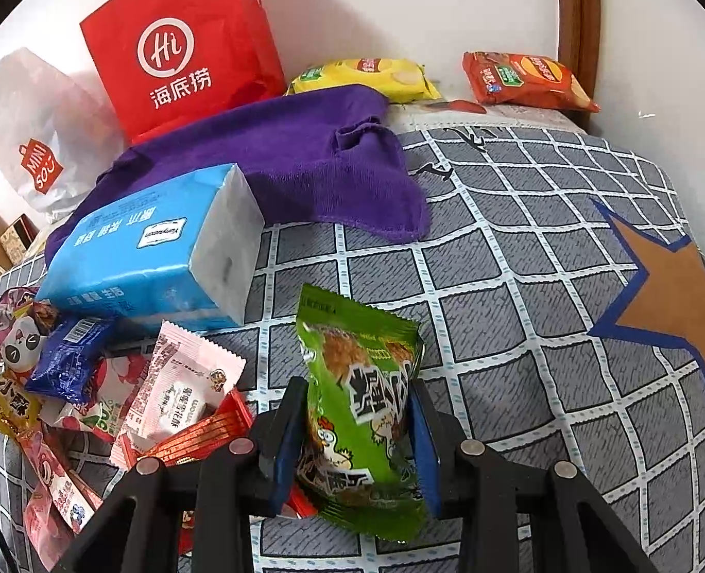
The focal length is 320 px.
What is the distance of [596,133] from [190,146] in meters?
0.619

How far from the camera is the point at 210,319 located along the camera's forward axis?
14.9 cm

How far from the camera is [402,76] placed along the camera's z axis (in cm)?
32.6

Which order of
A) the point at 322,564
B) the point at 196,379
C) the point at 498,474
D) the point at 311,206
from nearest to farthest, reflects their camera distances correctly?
the point at 498,474 → the point at 322,564 → the point at 196,379 → the point at 311,206

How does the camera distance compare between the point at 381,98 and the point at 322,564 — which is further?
the point at 381,98

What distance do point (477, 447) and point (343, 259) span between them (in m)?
0.129

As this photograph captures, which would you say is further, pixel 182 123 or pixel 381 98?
pixel 182 123

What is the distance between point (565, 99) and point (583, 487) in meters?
0.470

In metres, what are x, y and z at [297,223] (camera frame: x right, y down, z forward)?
(-0.036, -0.042, 0.208)

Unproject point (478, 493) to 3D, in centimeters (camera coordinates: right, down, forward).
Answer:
(2.8, 4.5, 5.5)

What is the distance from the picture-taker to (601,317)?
0.416 ft

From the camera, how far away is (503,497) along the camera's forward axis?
0.052 metres

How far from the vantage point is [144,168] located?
1.118ft

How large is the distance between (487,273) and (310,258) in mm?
99

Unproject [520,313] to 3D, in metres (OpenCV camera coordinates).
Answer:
(0.080, 0.012, 0.136)

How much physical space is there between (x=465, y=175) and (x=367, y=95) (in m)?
0.151

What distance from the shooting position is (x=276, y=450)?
0.072 metres

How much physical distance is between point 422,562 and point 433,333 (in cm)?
9.9

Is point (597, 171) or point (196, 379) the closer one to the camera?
point (196, 379)

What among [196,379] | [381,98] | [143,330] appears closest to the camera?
[196,379]

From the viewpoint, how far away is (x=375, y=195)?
0.183 m

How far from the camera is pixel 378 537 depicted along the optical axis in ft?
0.269

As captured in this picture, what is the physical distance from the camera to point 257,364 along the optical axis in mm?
145
